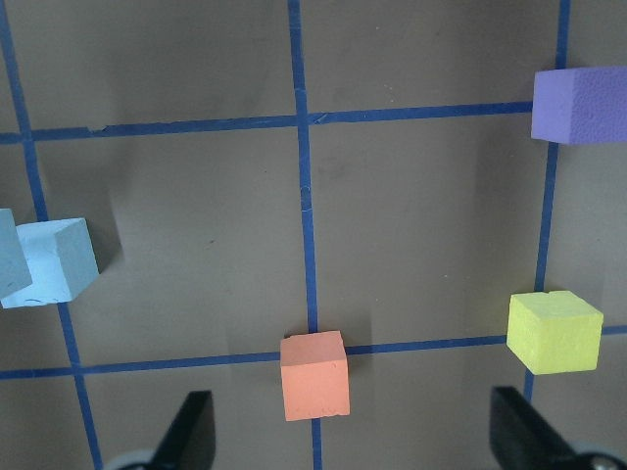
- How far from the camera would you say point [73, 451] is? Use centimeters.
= 49.8
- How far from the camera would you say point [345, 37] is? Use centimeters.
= 39.6
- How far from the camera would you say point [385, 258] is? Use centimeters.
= 45.5
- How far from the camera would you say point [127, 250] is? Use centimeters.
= 43.8
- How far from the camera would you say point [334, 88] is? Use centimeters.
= 40.7
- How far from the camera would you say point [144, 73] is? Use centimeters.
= 39.5
